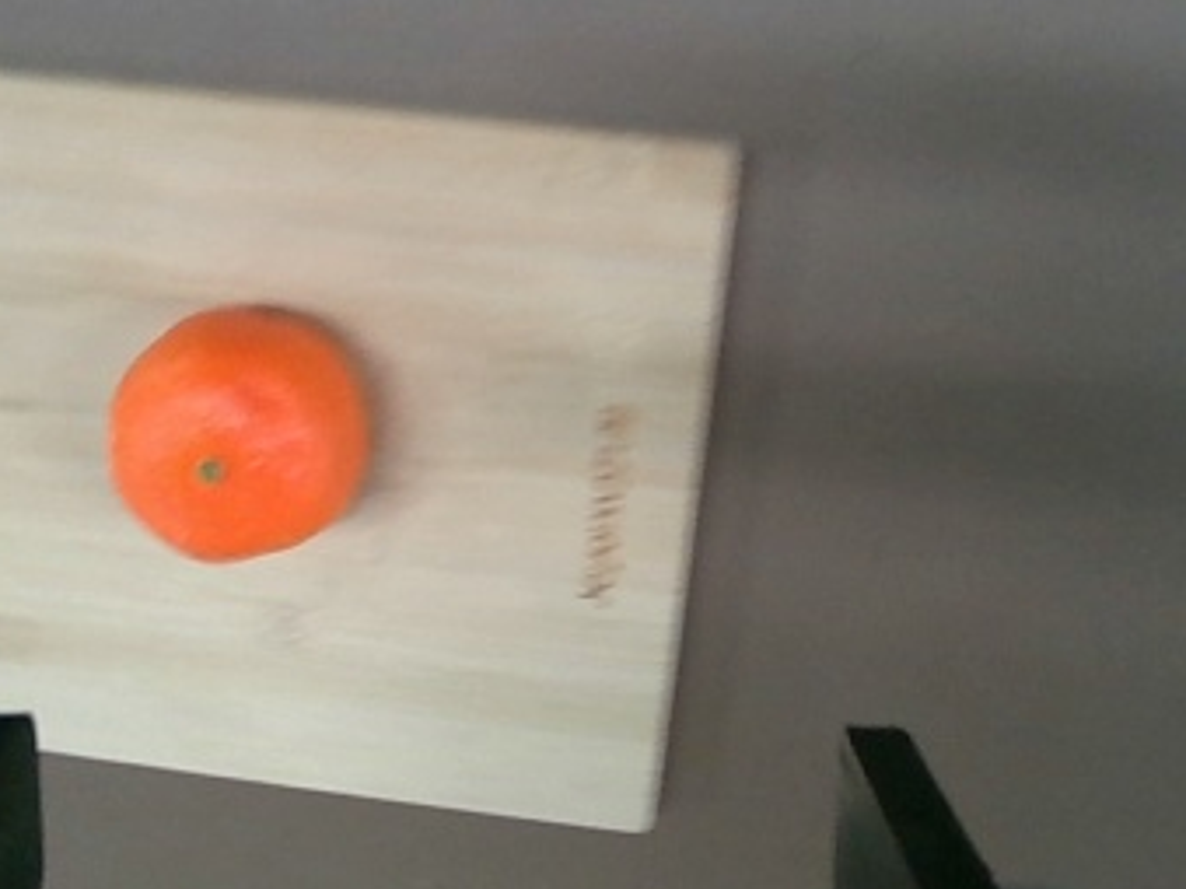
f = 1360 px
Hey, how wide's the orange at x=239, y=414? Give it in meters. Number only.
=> 0.074
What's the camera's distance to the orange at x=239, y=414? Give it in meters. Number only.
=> 0.380
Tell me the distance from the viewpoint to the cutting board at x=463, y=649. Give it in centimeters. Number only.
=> 45.3
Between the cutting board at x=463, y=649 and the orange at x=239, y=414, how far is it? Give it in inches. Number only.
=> 5.0
